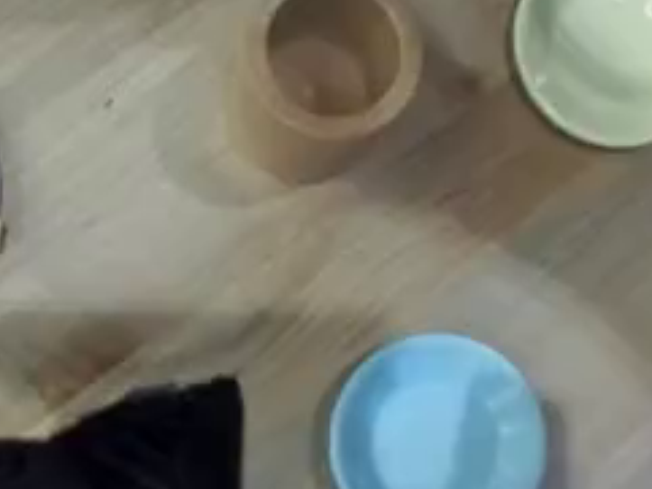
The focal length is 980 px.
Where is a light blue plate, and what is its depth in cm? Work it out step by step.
Location: (436, 436)
Edge pixels: (328, 445), (545, 445)
Size in the image = 545 - 328 = 217 px
True size ≈ 7.9 cm
Depth = focal length · true size / size in the image = 980 · 7.9 / 217 = 35.7 cm
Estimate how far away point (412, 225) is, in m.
0.368
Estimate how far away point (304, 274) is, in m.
0.362
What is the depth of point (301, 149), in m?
0.328
